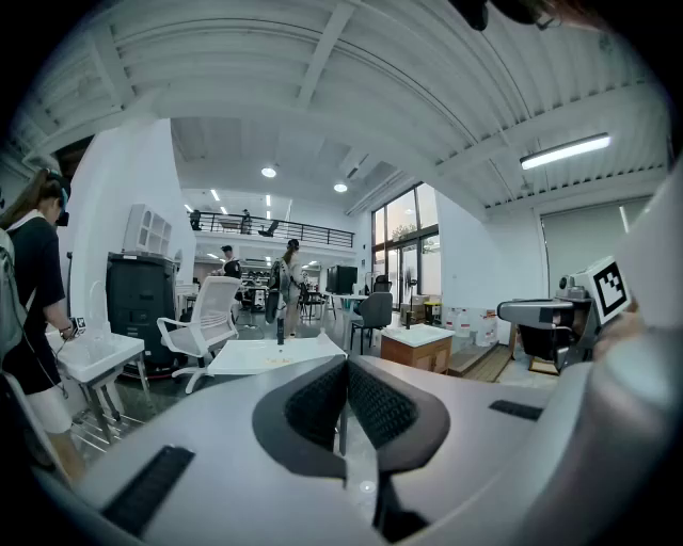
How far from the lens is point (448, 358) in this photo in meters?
1.306

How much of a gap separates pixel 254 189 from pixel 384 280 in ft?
22.318

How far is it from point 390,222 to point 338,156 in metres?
3.190

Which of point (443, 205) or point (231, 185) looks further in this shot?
point (231, 185)

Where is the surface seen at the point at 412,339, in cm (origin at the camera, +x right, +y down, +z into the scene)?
(53.4, 50.5, 116.6)

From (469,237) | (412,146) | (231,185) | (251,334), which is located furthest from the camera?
(231,185)

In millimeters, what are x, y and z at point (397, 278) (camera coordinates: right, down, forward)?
(1904, 123, 5632)

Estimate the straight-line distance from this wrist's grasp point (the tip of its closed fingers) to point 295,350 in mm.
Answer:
970

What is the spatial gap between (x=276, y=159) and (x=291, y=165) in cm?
62.6

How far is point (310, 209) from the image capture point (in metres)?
7.180

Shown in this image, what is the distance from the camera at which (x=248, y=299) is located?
4.862 meters

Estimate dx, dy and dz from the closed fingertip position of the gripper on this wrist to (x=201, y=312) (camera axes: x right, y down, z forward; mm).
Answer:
(-963, 198, 747)

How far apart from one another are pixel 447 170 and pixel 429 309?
125.68 inches

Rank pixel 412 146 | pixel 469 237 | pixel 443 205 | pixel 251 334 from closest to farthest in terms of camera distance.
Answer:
pixel 412 146 → pixel 251 334 → pixel 469 237 → pixel 443 205

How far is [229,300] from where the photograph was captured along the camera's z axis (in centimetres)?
119.8

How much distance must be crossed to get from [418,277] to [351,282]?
3.143 meters

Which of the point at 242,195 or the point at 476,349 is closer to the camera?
the point at 476,349

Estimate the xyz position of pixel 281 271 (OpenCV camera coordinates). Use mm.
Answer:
(-847, -54, 2085)

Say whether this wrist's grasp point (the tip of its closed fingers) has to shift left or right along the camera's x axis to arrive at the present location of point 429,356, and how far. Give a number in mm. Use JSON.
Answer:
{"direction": "right", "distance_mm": 700}

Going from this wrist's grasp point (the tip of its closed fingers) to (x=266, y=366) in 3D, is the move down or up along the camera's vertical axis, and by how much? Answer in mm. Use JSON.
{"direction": "down", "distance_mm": 398}

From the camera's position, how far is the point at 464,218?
322.5 centimetres

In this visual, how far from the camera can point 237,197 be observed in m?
6.594

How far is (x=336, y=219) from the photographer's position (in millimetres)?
7542

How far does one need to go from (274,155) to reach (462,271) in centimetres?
699.3

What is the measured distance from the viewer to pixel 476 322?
2.456 metres

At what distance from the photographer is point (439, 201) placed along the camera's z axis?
385.5 cm

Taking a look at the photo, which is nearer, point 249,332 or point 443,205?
point 249,332
